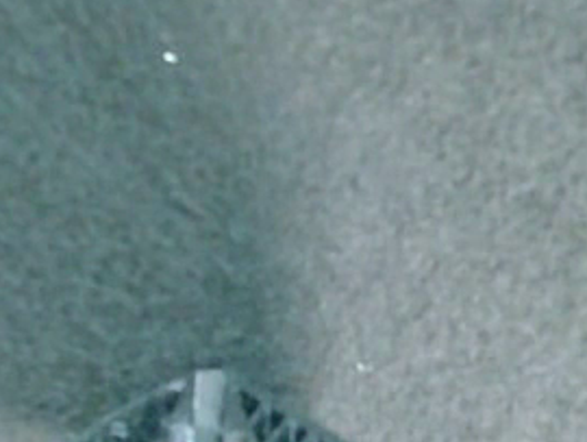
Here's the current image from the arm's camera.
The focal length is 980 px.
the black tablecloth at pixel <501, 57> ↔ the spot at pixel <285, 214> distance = 3.8cm
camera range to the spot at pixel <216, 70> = 14.2cm
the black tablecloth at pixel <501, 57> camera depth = 13.8cm
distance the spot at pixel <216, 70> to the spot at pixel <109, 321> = 4.0cm
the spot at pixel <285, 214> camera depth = 14.2cm
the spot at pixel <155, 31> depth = 14.2cm
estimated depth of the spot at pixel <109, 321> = 14.5cm
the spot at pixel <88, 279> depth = 14.5cm
